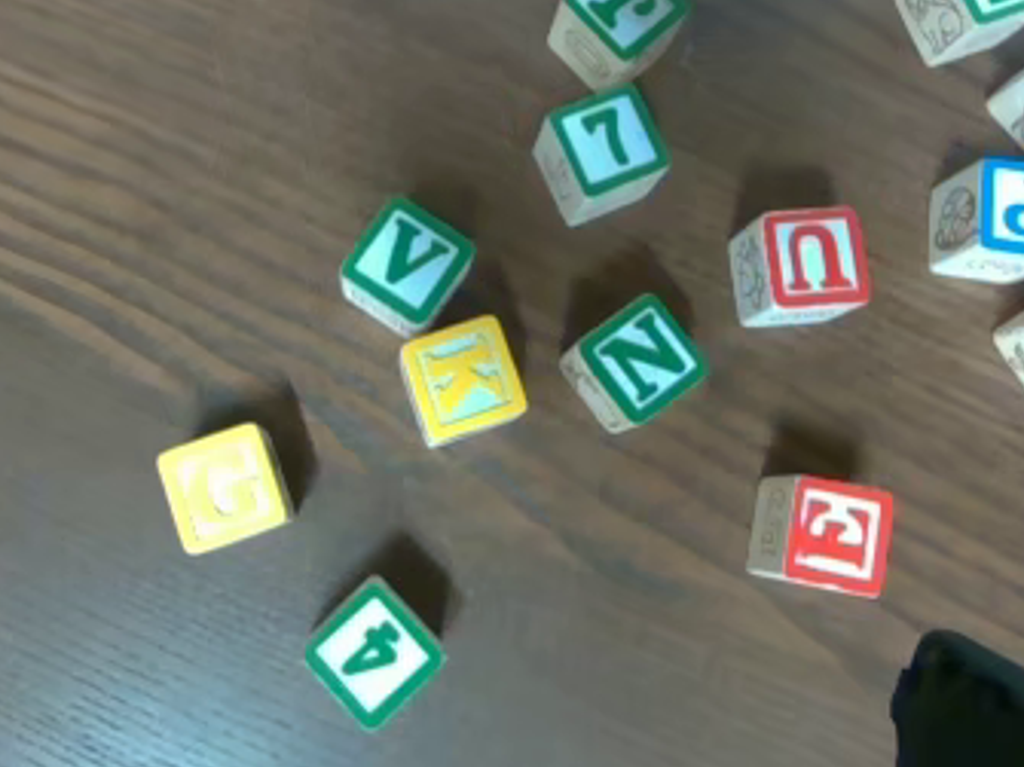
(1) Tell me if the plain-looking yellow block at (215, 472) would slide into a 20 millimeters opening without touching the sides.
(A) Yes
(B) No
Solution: (B) No
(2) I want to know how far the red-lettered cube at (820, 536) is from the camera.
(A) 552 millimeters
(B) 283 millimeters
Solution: (B) 283 millimeters
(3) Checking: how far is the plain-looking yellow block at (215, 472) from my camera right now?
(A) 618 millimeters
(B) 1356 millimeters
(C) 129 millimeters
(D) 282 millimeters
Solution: (D) 282 millimeters
